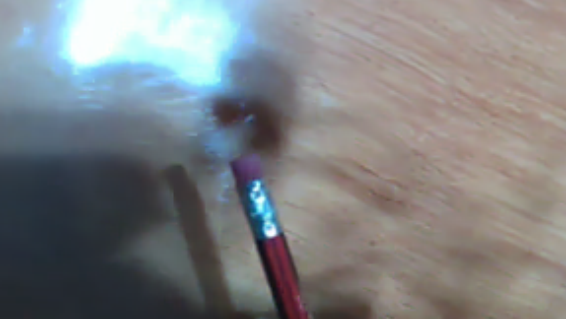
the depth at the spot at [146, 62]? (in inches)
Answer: ~10.3 in.
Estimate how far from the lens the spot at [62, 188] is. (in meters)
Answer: ~0.257 m.
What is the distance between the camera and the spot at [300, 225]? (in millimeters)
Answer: ~278 mm.
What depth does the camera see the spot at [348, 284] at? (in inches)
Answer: ~11.2 in.
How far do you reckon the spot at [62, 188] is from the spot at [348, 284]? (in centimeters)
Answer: ~9.4 cm.
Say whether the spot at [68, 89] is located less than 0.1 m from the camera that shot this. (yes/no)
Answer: No.
